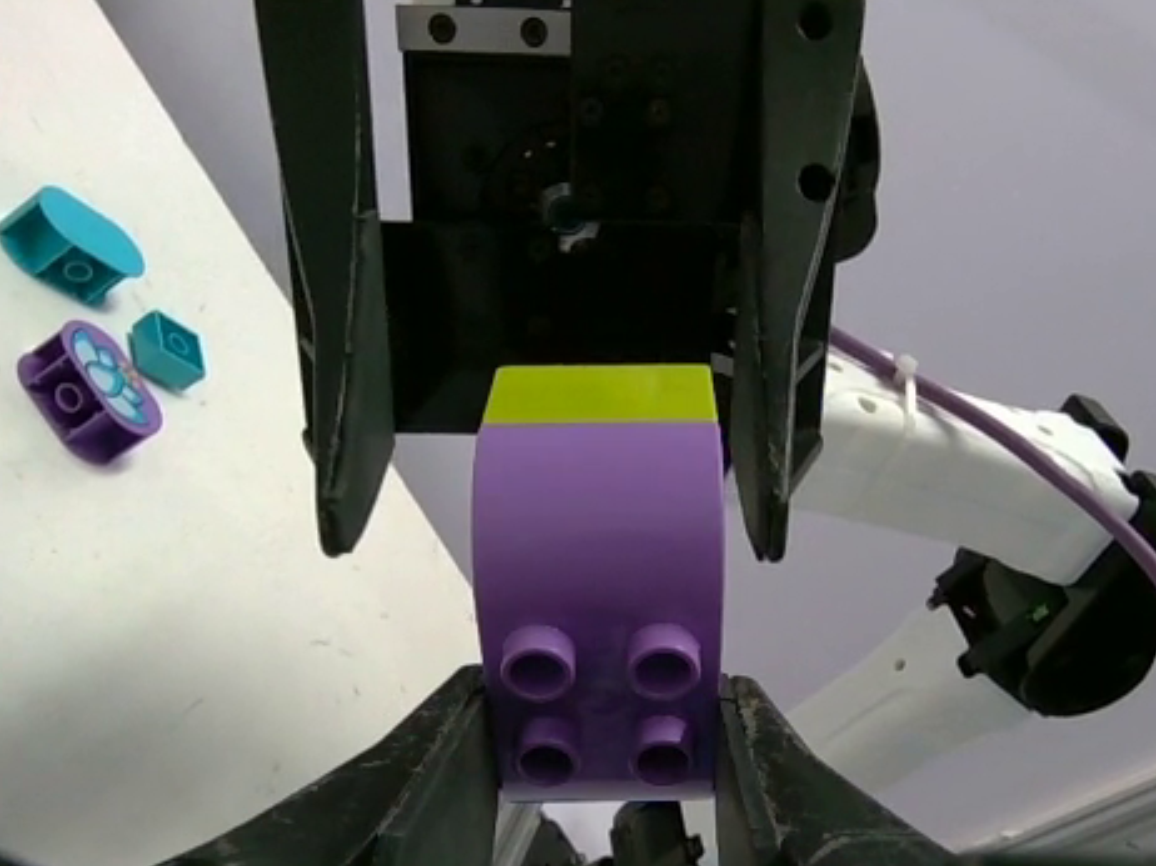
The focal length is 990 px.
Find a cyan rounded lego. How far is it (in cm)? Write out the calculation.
Location: (68, 241)
Opposite edges: (47, 283), (96, 210)
Apparent size = sqrt((96 - 47)^2 + (283 - 210)^2) = 88 px
Physical size ≈ 4.8 cm
Depth = focal length * physical size / apparent size = 990 * 4.8 / 88 = 54.0 cm
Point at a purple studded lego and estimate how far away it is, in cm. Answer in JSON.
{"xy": [601, 574], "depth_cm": 12.6}
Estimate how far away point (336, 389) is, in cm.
17.7
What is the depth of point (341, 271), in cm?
18.5
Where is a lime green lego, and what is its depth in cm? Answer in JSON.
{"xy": [601, 391], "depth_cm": 13.9}
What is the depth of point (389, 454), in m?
0.21
